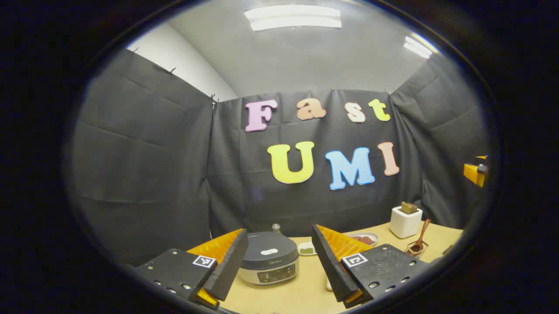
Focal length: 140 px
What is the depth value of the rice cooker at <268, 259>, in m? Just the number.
0.29
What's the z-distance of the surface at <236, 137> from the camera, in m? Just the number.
1.19
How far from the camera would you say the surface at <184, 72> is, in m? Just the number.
1.28
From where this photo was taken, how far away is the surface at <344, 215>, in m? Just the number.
0.88
